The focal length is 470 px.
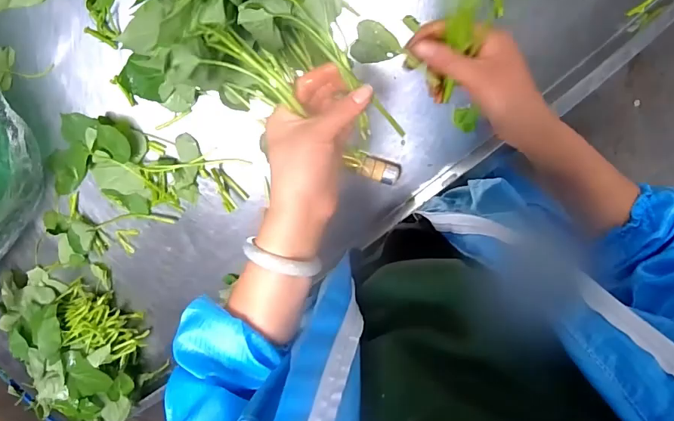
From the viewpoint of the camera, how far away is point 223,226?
25.13 inches

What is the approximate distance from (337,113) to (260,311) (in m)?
0.178

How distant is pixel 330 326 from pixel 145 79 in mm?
414

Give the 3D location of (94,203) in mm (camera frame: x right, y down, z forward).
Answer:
(-374, -8, 651)

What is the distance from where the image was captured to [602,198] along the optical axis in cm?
34.3

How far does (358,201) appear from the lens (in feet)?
1.932

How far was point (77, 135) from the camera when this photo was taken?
1.991 feet

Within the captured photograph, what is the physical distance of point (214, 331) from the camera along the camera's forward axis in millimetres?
381

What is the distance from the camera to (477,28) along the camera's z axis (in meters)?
0.353

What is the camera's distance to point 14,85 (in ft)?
1.951

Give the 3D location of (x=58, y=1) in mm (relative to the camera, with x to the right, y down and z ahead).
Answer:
(-408, -302, 541)

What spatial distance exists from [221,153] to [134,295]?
31.2cm

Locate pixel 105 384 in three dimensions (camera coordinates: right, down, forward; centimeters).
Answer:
(-40.5, 30.8, 70.3)

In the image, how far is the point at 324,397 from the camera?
10.34 inches

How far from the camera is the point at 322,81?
1.337 feet
